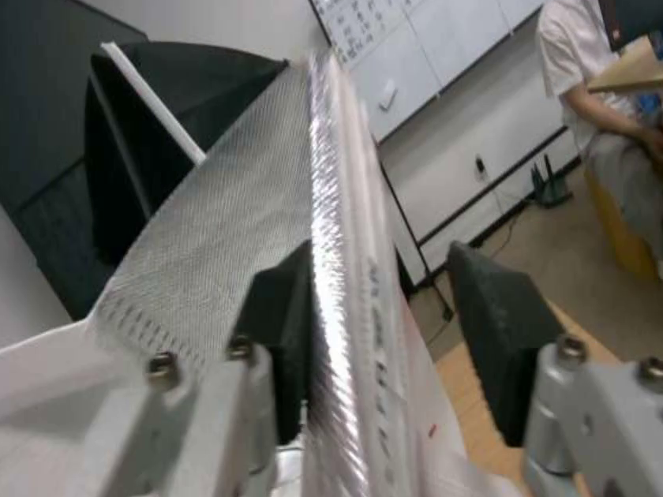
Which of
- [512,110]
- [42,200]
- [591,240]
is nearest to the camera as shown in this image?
[42,200]

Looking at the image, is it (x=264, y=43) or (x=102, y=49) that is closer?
(x=102, y=49)

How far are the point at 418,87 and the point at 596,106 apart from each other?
3.497ft

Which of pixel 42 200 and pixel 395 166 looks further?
pixel 395 166

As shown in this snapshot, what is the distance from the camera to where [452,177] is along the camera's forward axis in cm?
270.7

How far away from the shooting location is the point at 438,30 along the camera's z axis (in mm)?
2222

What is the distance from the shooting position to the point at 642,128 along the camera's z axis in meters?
1.25

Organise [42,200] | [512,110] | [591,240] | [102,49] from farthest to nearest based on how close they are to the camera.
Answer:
[512,110] > [591,240] > [102,49] > [42,200]

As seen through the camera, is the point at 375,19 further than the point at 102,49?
Yes

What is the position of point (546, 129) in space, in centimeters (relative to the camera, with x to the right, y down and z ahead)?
(153.3, -63.5, 264.3)

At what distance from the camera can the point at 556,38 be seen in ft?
4.65

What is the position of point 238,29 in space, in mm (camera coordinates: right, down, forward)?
(-568, -1009, 2385)

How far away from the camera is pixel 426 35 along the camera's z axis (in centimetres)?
222.7

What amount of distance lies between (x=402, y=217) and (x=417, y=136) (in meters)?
0.43

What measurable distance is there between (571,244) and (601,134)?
0.77 m

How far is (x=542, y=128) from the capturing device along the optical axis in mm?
2643

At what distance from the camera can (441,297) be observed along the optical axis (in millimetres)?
2533

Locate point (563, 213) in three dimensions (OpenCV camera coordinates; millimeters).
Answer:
(1474, -167, 2341)

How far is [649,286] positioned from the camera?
1.50 meters

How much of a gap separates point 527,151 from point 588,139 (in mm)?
1268

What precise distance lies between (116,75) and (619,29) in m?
1.26

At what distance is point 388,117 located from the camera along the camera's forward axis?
231.3 cm

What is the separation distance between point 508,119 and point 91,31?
2464 mm
